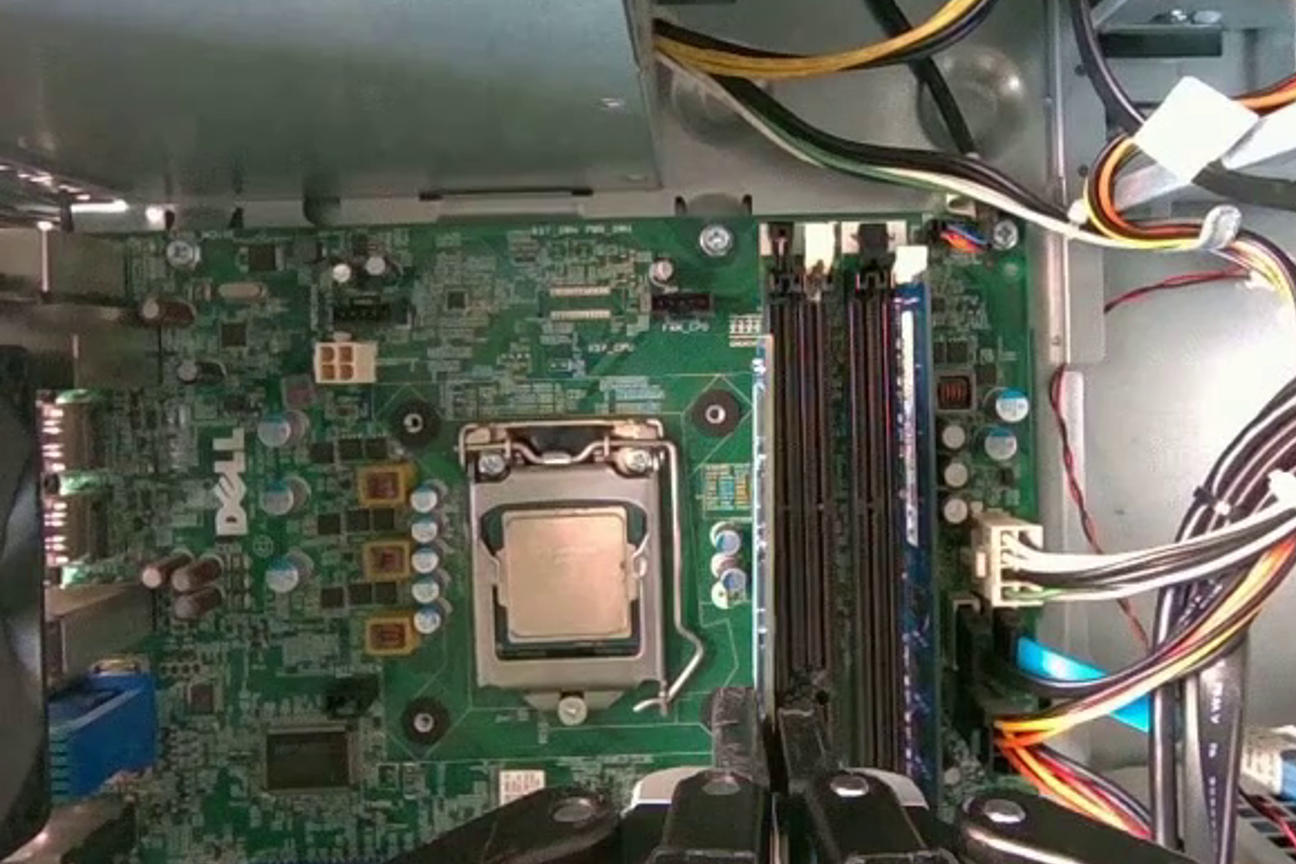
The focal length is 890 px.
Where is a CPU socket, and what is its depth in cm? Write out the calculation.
Pixel: (574, 498)
Edges: (571, 421), (593, 705)
Size in pixels = sqrt((593 - 571)^2 + (705 - 421)^2) = 285 px
True size: about 7.1 cm
Distance = focal length * true size / size in pixels = 890 * 7.1 / 285 = 22.2 cm
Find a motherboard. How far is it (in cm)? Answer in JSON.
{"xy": [451, 504], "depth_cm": 21.8}
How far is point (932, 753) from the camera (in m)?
0.202
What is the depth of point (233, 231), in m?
0.221
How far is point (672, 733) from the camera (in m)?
0.223
